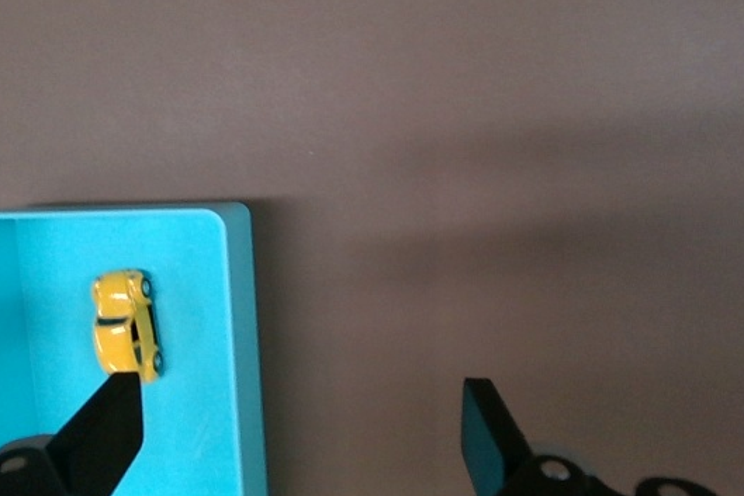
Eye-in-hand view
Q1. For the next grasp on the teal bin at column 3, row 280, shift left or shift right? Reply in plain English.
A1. It's left for the teal bin.

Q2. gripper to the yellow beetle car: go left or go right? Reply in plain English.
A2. Left!

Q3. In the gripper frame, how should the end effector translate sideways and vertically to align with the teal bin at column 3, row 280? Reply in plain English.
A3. Move 288 mm to the left and 35 mm down.

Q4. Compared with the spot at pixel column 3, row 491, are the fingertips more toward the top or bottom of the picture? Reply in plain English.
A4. The fingertips are nearer the top of the picture than the spot at pixel column 3, row 491.

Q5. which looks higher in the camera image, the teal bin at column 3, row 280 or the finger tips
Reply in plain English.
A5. The teal bin at column 3, row 280 is higher in the camera image.

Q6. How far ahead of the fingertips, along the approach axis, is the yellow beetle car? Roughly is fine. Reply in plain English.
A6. 293 mm more.

